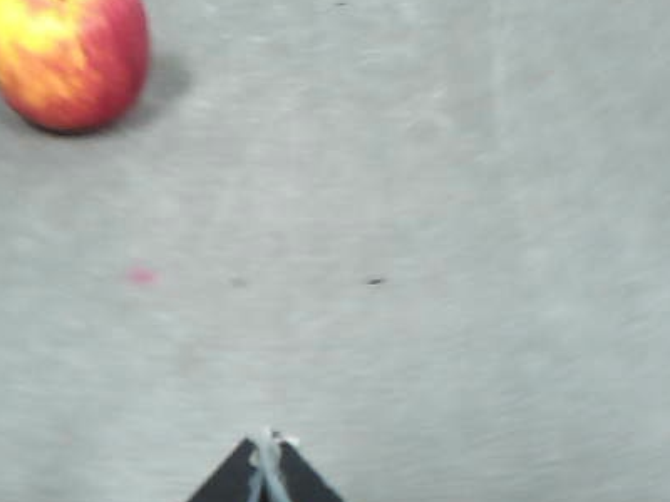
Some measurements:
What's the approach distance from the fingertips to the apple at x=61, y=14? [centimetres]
21.5 centimetres ahead.
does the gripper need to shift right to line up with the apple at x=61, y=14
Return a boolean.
False
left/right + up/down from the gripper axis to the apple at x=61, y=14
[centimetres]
Move 8.5 centimetres to the left and 7.3 centimetres up.
